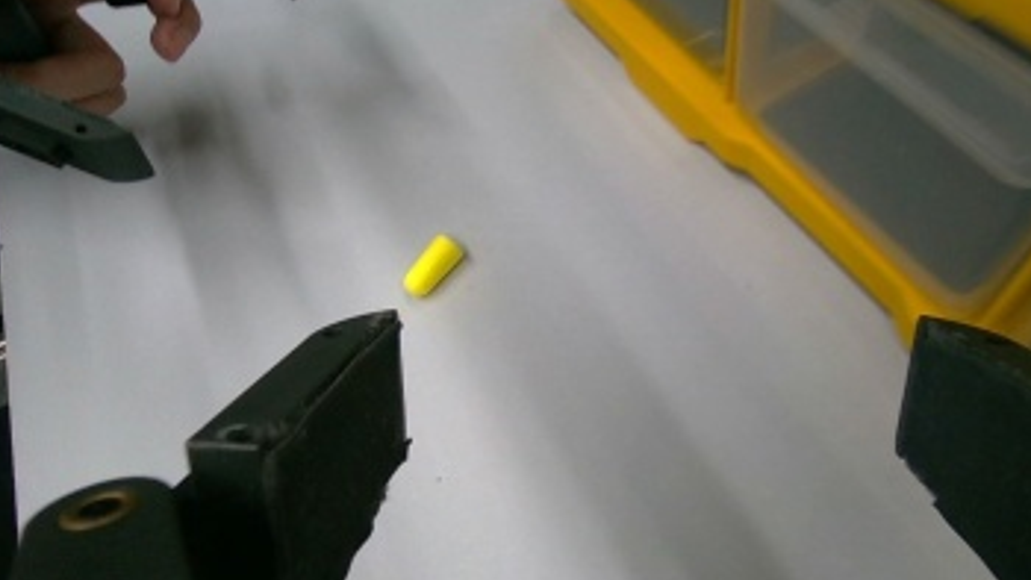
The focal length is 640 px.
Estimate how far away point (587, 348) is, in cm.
22.7
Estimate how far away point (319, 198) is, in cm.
28.5
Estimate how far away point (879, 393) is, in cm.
20.2
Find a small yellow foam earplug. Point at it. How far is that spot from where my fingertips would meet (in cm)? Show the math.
Where the fingertips would meet: at (639, 334), depth ≈ 11.2 cm
Small yellow foam earplug: at (440, 260), depth ≈ 24.3 cm
Ahead = object depth − fingertip depth = 24.3 − 11.2 = 13.1 cm
Right of the fingertips ≈ -6.5 cm
Down from the fingertips ≈ -2.0 cm
Straight-line distance = √(ahead² + right² + down²) = √(13.1² + (-6.5)² + (-2.0)²) = 14.8 cm
